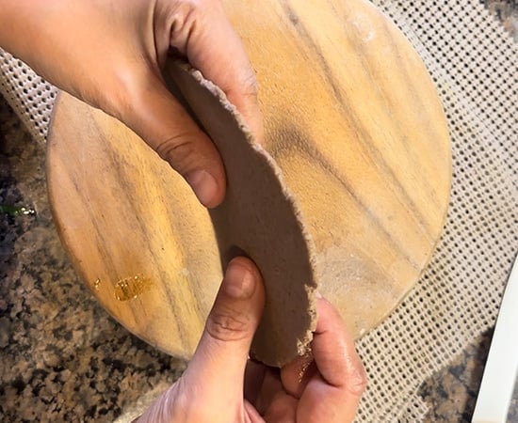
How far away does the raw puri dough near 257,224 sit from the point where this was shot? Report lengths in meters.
I'd say 0.433 m.
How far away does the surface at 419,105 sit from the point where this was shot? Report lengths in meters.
I'd say 0.590 m.
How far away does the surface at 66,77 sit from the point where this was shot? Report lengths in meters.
I'd say 0.510 m.
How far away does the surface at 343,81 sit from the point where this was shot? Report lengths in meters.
I'd say 0.585 m.
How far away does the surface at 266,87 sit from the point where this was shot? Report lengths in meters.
I'd say 0.581 m.
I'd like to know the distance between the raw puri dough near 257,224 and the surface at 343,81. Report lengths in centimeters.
18.0 cm or so.
